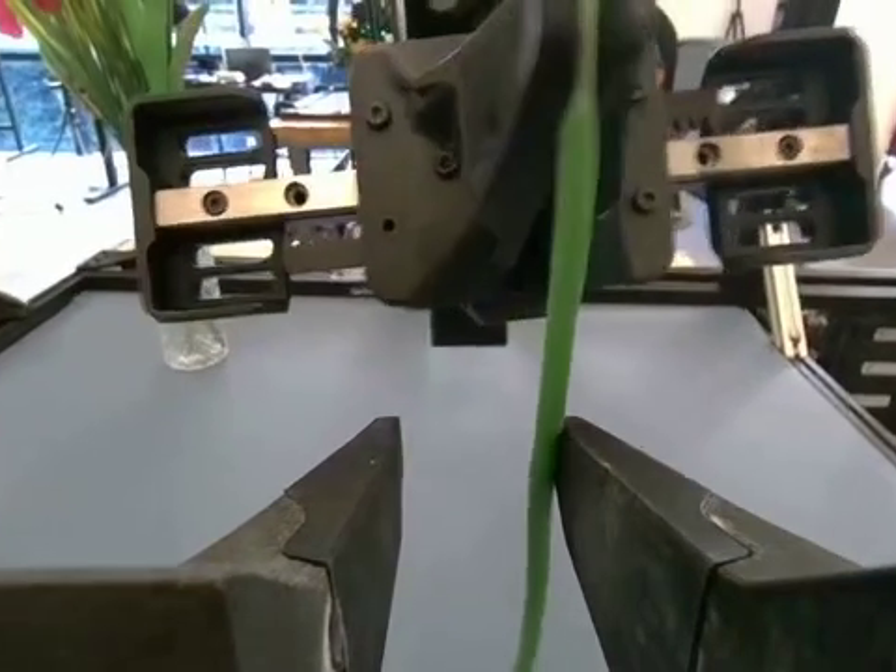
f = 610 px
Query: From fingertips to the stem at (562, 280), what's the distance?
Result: 34 millimeters.
